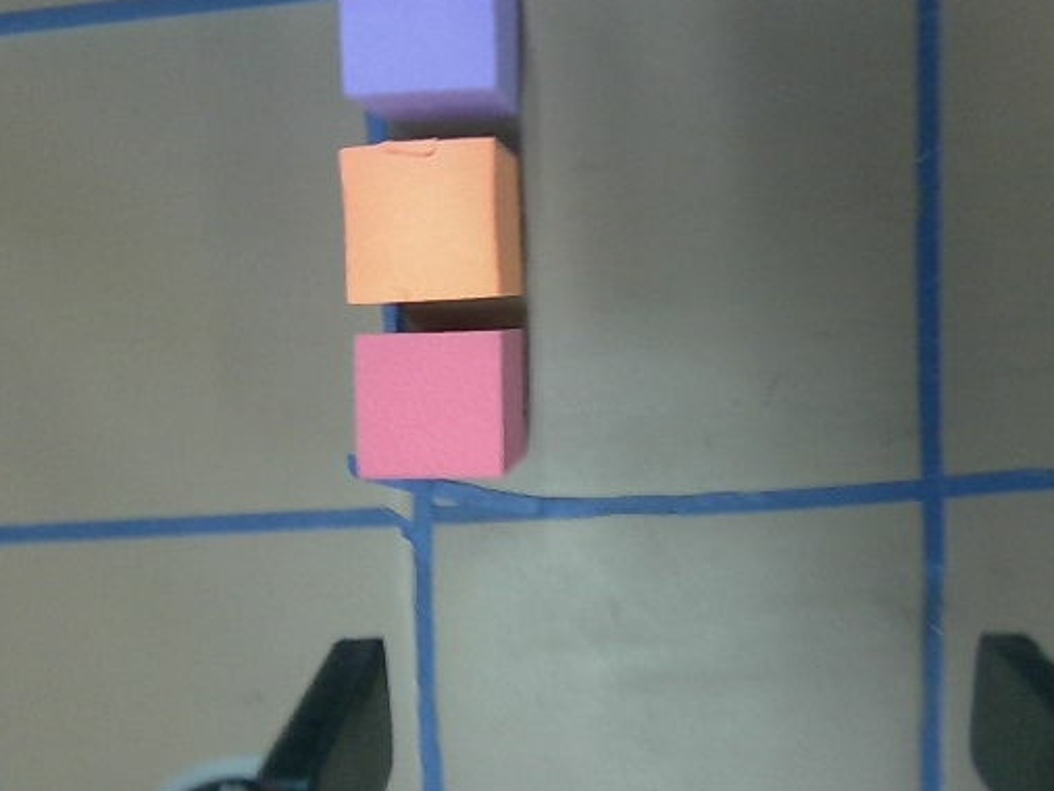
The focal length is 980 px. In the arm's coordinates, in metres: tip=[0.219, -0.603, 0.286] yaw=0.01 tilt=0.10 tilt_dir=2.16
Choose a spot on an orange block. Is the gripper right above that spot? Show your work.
Orange block: at (430, 205)
Spot straight below the gripper: (687, 424)
Error right in the picture: about -0.099 m
Error up in the picture: about 0.095 m
Picture right, in the arm's axes = (cos(yaw), sin(yaw)) = (cos(0.01), sin(0.01)) = (1.000, 0.010)
Picture up, in the arm's axes = (-sin(yaw), cos(yaw)) = (-0.010, 1.000)
Move = error right * picture right + error up * picture up = -0.099 * (1.000, 0.010) + 0.095 * (-0.010, 1.000) = (-0.100, 0.094) m
Target = tip + move = (0.219, -0.603) + (-0.100, 0.094) = (0.119, -0.509) m
Length of the move = sqrt((-0.100)^2 + 0.094^2) = 0.137 m
Lined up (within 0.02 m)? 0.137 >= 0.02, so no
